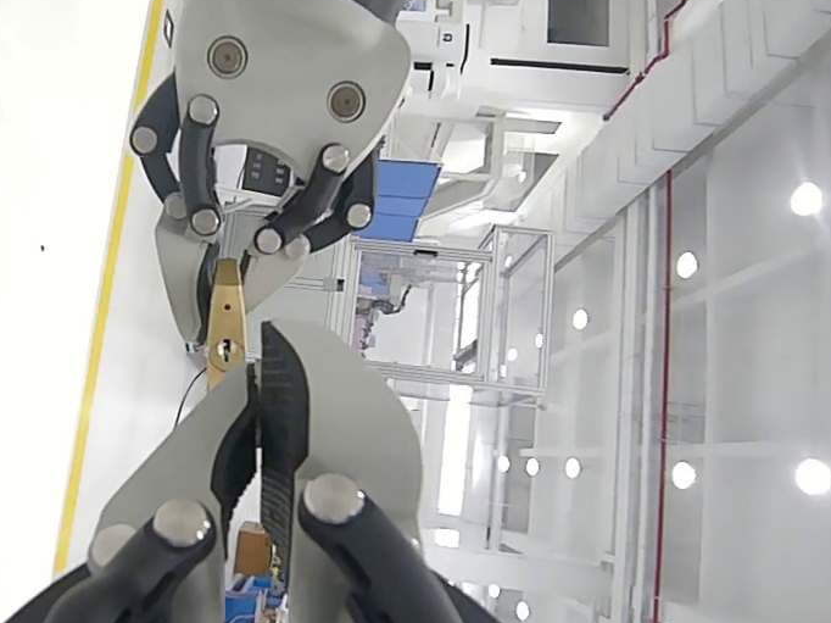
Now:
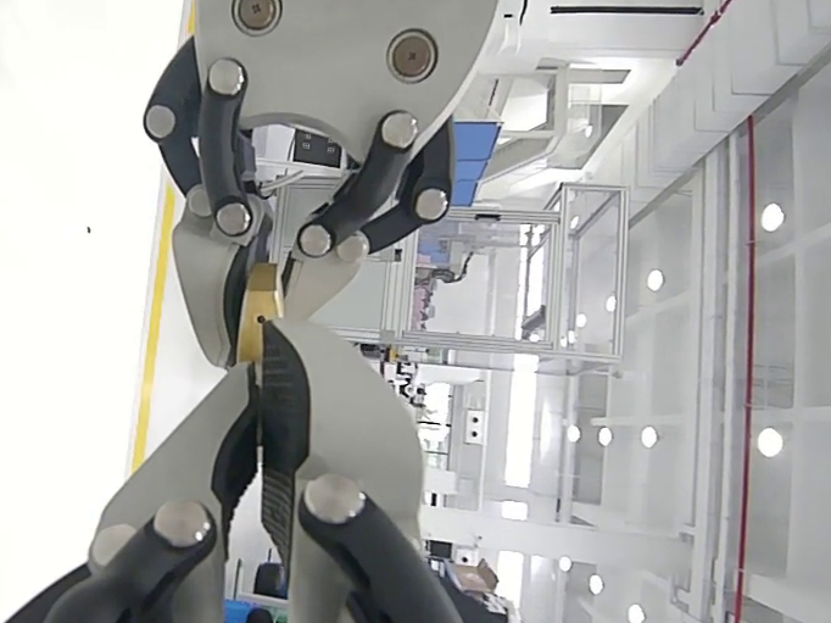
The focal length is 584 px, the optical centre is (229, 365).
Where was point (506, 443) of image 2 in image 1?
[440, 471]
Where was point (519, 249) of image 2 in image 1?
[455, 285]
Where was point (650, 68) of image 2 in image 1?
[579, 121]
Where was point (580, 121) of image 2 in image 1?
[515, 167]
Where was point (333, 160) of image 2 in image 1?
[280, 182]
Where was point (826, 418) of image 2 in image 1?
[734, 454]
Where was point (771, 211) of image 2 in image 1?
[686, 259]
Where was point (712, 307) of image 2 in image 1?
[631, 347]
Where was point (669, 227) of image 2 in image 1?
[593, 270]
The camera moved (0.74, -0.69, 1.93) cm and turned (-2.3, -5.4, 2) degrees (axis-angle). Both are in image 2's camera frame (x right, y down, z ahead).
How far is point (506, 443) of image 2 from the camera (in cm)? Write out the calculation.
Match in image 1: (440, 471)
Lens distortion: small
Without the rotation = (440, 471) rotated by (2.3, 5.4, -2) degrees = (506, 442)
Shift in y = 442 - 443 = -1 px, too small to triangulate
Depth ≈ 674.8 cm
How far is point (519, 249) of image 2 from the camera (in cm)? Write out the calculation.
Match in image 1: (455, 285)
Lens distortion: small
Without the rotation = (455, 285) rotated by (2.3, 5.4, -2) degrees = (519, 248)
Shift in y = 248 - 249 = -1 px, too small to triangulate
Depth ≈ 358.5 cm
